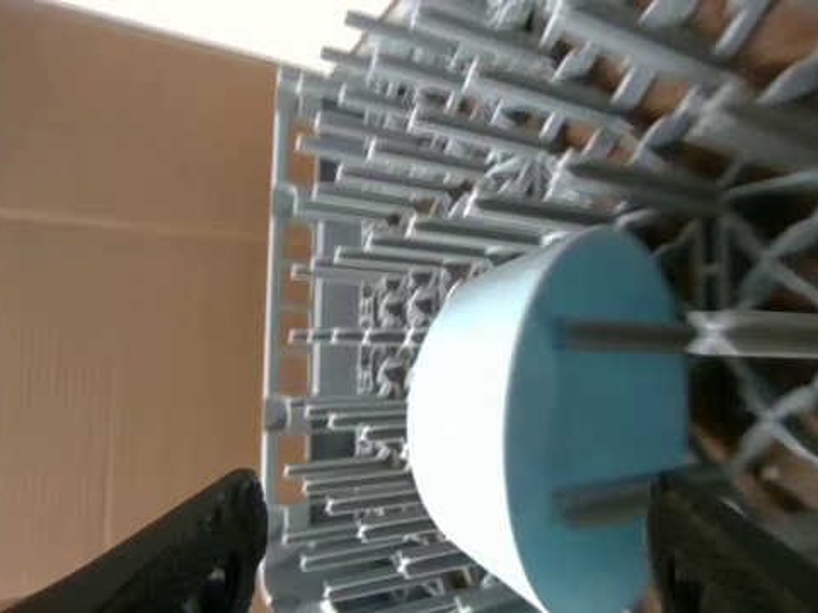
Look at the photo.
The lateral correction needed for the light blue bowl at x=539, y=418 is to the right.
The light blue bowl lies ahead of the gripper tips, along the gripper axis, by 5 cm.
